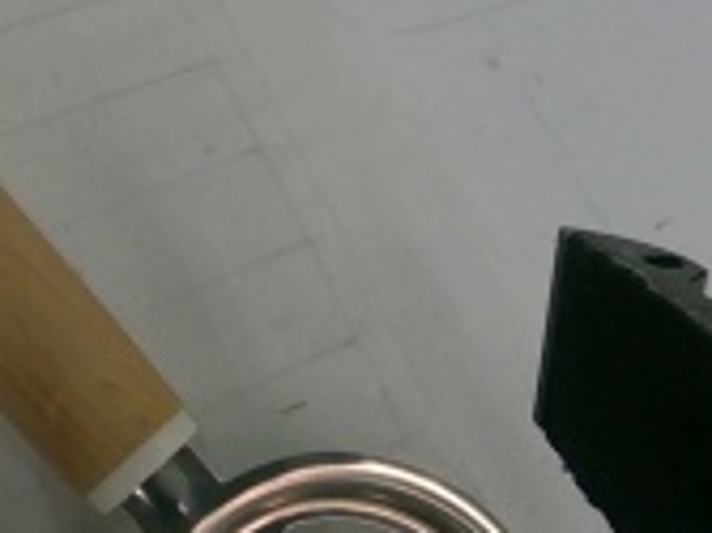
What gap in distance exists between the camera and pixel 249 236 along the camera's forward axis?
0.547 feet

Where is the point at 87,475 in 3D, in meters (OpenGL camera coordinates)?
(-0.038, -0.030, -0.128)

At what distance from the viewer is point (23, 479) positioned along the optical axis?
5.50 inches

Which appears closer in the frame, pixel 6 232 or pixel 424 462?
pixel 6 232

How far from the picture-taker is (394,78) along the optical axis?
188 mm

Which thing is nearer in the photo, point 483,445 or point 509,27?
point 483,445

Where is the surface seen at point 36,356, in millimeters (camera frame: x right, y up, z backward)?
(-46, -13, -127)

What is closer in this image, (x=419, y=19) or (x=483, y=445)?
(x=483, y=445)

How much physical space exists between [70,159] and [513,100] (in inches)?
3.60

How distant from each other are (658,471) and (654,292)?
17 mm

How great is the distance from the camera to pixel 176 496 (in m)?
0.137

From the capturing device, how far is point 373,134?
18.3 cm

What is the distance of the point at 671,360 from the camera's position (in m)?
0.096

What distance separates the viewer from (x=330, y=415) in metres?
0.164

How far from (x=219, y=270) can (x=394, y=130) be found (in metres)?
0.047

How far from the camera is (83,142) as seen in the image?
15.9 cm

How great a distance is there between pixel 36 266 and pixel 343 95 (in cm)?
7.5

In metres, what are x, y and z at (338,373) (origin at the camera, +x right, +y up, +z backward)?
(-0.004, -0.019, -0.167)

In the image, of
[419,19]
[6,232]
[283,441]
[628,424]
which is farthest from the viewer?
[419,19]

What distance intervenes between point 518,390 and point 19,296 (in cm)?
9.4

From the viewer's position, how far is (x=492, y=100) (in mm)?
196

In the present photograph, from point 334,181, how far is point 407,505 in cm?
6.1

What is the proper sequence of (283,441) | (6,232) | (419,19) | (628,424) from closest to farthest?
(628,424)
(6,232)
(283,441)
(419,19)
